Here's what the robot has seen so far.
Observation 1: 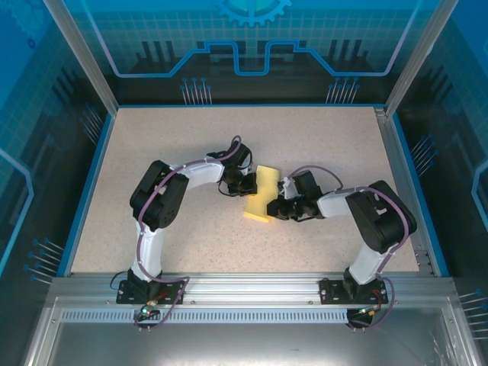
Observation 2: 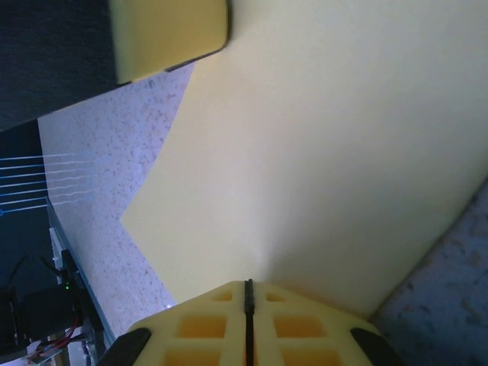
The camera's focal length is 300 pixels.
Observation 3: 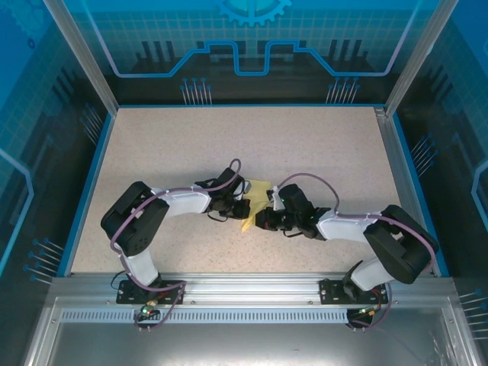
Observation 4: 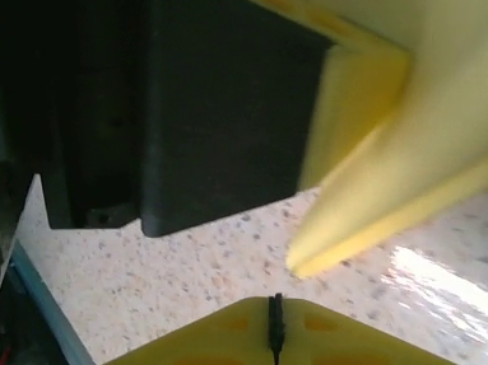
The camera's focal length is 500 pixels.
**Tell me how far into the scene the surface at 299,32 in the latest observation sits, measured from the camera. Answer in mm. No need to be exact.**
86 millimetres

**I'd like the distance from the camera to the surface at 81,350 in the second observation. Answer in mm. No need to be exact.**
460 millimetres

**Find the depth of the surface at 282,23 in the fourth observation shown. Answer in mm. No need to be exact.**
85 millimetres

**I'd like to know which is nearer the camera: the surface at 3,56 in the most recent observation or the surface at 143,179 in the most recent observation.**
the surface at 3,56 in the most recent observation

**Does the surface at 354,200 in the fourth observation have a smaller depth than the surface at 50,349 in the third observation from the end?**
yep

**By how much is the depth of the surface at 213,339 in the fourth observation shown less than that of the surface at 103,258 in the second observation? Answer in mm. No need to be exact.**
217 millimetres

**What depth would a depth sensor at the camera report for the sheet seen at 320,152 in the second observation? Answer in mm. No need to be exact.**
76 millimetres

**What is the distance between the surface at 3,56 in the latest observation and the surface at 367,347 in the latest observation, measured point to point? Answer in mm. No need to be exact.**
63 millimetres

